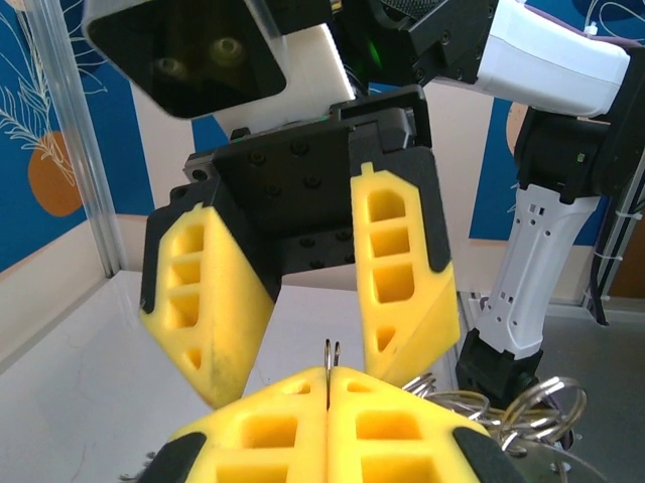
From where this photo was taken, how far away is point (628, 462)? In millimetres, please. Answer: ~494 millimetres
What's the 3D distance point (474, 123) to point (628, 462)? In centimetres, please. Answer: ~52.4 centimetres
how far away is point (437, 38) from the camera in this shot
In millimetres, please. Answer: ~201 millimetres
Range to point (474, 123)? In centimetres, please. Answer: ~66.7 centimetres
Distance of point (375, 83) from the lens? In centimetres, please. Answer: ~22.9 centimetres
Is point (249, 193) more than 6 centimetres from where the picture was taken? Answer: yes
